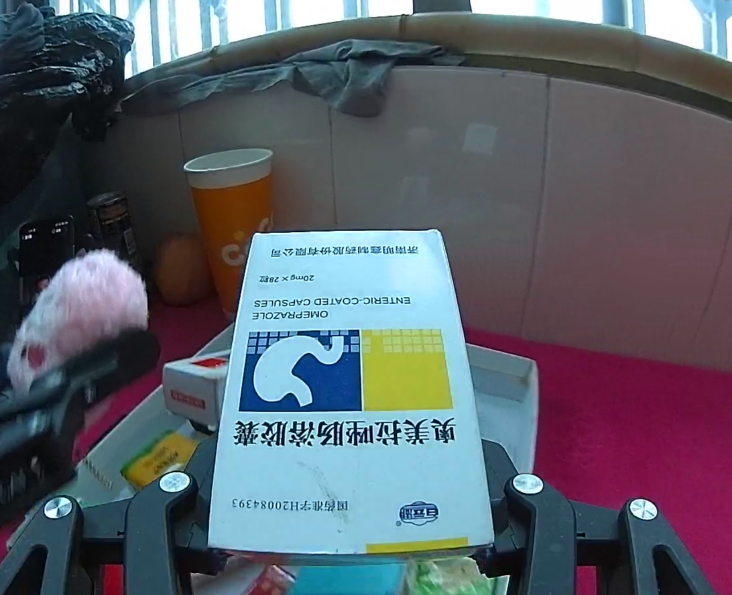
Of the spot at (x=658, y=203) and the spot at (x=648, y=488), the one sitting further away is the spot at (x=658, y=203).
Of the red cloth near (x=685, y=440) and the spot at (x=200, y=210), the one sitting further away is the spot at (x=200, y=210).
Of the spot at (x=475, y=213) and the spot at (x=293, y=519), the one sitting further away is the spot at (x=475, y=213).
